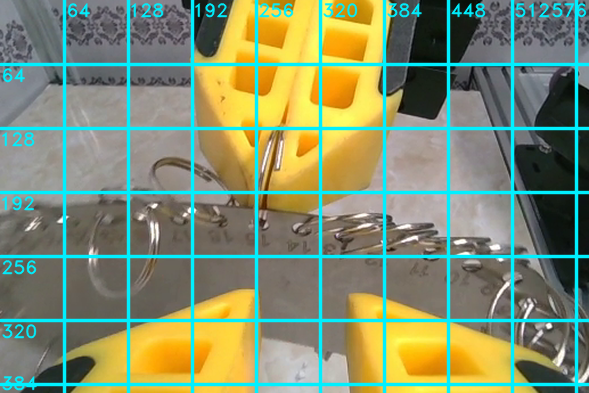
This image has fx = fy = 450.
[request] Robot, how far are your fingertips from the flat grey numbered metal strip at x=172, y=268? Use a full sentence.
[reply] The straight-line distance between the gripper tips and the flat grey numbered metal strip at x=172, y=268 is 1.3 inches.
